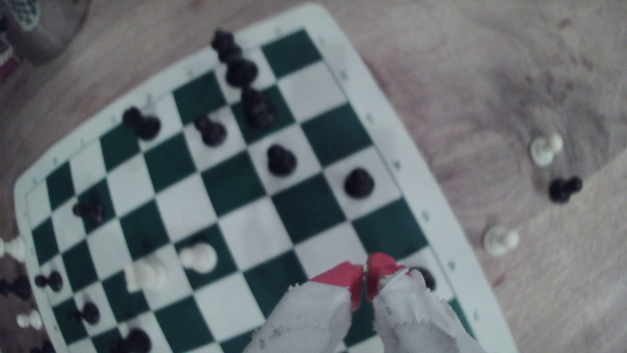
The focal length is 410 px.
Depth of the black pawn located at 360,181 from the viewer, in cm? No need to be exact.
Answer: about 23 centimeters
